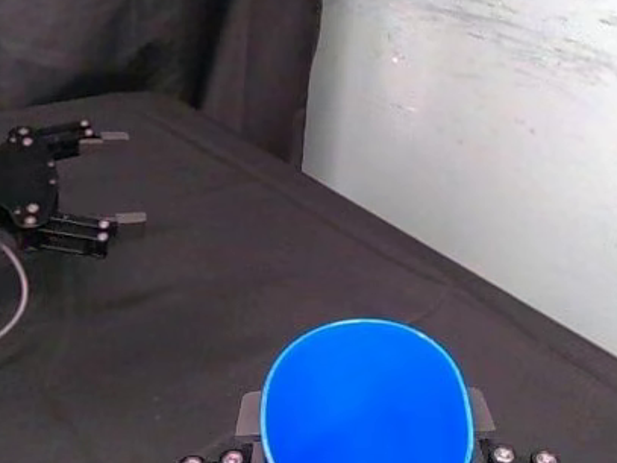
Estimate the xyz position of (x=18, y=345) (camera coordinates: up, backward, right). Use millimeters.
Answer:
(-80, -423, -203)

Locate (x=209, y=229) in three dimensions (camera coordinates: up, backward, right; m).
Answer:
(0.001, -0.570, -0.093)

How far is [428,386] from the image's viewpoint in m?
0.17

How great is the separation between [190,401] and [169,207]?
25.6 cm

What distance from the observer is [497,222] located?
32.18 inches

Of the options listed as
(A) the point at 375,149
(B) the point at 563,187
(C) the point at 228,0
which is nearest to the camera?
(B) the point at 563,187

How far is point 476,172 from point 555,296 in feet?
0.65

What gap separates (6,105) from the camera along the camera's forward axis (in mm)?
789

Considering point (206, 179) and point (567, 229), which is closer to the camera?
point (206, 179)

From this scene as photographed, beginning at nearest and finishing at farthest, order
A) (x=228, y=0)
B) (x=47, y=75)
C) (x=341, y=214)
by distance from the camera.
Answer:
(x=341, y=214), (x=47, y=75), (x=228, y=0)

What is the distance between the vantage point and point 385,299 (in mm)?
499

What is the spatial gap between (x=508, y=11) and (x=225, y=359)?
0.56 m

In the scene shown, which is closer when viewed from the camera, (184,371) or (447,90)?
(184,371)

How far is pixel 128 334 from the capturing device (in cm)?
44.2

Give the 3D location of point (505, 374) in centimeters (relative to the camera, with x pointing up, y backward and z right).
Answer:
(-10.4, -43.3, 14.4)

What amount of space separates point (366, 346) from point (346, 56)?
843mm

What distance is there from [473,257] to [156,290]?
1.728 ft

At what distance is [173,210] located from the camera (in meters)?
0.60

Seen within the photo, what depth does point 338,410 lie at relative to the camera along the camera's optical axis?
18.6 centimetres

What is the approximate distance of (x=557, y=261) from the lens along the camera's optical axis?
2.497ft

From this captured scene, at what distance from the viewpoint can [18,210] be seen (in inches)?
14.23

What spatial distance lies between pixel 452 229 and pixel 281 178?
1.083ft

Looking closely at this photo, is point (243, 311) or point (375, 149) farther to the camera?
point (375, 149)
